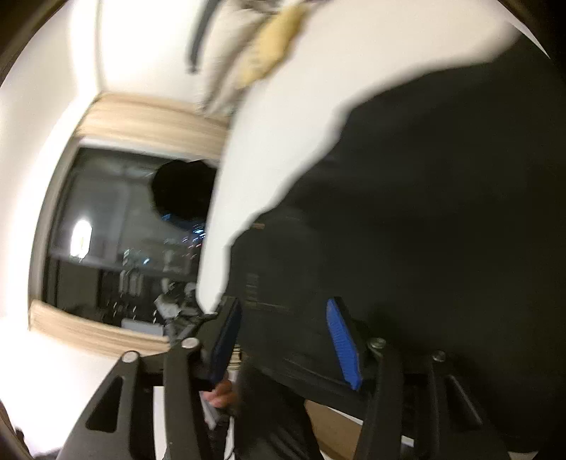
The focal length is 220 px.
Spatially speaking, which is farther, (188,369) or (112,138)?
(112,138)

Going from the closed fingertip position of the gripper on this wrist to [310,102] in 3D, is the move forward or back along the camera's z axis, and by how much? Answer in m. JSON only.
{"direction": "forward", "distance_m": 0.224}

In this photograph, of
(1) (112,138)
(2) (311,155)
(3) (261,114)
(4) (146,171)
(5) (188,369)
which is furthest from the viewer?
(4) (146,171)

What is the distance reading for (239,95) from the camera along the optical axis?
1311mm

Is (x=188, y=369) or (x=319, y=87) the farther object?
(x=319, y=87)

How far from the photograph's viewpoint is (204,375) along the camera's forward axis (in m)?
0.064

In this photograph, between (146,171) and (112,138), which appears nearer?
(112,138)

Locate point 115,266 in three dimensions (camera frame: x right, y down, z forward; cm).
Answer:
(-170.1, 24.1, 173.9)

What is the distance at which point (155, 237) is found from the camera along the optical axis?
2.136 meters

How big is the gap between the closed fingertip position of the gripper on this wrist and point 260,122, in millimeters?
703

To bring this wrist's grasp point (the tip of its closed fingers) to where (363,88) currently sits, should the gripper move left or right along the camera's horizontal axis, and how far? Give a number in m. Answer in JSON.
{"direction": "right", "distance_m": 0.107}

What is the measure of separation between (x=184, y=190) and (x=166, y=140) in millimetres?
671

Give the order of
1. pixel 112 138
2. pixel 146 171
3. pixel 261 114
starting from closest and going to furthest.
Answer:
1. pixel 261 114
2. pixel 112 138
3. pixel 146 171

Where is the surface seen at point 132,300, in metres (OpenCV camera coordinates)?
(-2.004, 0.763, 2.330)

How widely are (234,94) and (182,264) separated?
1.834m

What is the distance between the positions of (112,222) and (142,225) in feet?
1.251

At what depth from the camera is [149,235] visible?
2099 millimetres

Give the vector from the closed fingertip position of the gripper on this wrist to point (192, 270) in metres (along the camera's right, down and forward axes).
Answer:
(-1.030, 0.274, 2.197)

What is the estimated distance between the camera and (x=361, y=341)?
0.274ft

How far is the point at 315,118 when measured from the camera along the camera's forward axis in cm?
32.5

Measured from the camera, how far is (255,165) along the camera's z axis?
577mm

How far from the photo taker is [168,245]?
2.217m

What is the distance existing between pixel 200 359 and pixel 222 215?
81.9cm

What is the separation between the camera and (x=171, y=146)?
1.828 m

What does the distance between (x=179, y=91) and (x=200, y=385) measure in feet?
8.736

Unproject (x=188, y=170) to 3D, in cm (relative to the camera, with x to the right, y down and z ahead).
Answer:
(-83.1, -63.5, 171.7)

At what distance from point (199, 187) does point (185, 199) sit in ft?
0.540
